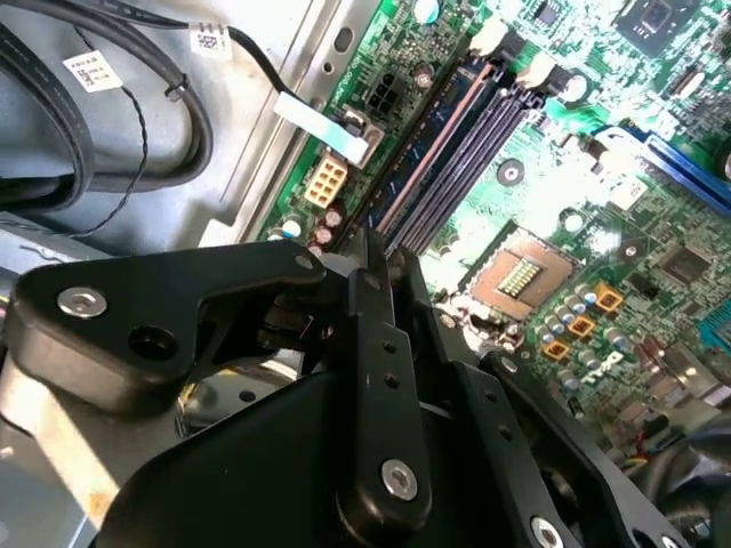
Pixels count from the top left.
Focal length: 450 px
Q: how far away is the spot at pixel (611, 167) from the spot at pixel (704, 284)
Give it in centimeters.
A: 9.1 centimeters
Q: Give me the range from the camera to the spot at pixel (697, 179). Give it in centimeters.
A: 18.5 centimeters
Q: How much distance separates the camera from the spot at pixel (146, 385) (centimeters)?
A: 6.2 centimeters
